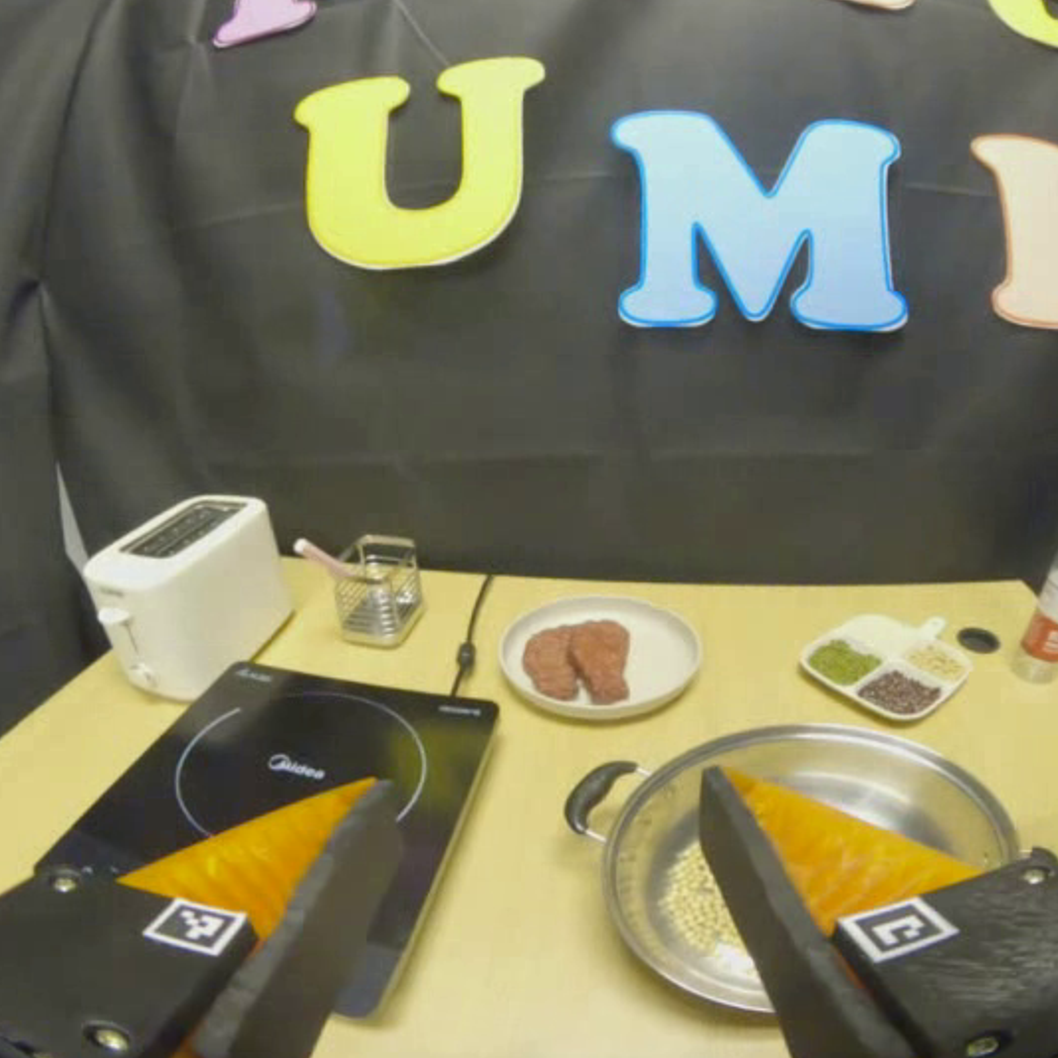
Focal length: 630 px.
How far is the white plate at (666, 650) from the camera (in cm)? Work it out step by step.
True size ≈ 21.6 cm
Edge pixels: (502, 658), (700, 658)
Apparent size = 700 - 502 = 198 px
Distance from the camera = focal length × true size / apparent size = 630 × 21.6 / 198 = 68.7 cm
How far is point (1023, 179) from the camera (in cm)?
63.0
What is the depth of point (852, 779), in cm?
42.3
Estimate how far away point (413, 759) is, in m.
0.473
